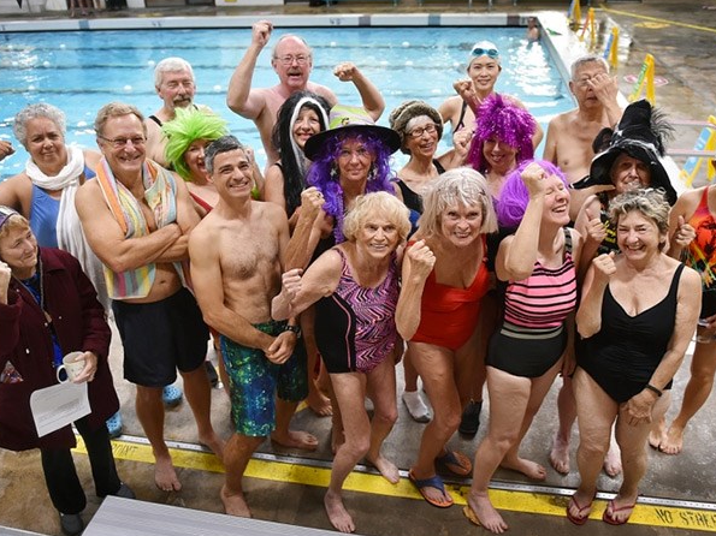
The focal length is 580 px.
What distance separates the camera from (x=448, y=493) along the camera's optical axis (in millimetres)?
3213

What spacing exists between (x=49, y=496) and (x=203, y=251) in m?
1.77

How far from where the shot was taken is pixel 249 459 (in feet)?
10.8

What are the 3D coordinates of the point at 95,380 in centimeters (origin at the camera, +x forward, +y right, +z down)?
(280, -125, 54)

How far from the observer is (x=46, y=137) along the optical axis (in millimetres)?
3115

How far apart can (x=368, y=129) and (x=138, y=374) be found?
1.71 metres

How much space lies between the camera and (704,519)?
2983mm

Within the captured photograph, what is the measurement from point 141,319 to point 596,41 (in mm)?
12009

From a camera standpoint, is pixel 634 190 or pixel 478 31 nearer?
pixel 634 190

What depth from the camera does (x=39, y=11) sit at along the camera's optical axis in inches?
766

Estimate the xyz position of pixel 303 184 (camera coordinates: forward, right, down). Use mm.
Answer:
(3181, -294, -456)

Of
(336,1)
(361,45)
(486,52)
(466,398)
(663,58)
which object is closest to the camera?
(466,398)

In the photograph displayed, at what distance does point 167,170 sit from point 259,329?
1.04 metres

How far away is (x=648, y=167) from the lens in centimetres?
278

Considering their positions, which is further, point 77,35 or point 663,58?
point 77,35

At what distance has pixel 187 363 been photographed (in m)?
3.09

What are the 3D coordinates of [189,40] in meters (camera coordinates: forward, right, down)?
(15.98, -4.60, -6.22)

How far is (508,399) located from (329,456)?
4.20 ft

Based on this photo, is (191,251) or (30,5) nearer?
(191,251)

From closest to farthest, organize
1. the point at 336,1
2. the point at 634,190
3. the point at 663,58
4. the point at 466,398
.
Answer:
the point at 634,190
the point at 466,398
the point at 663,58
the point at 336,1

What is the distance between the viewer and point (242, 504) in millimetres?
3117

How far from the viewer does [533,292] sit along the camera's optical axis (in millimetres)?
2612

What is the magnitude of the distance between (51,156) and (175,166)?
2.25ft
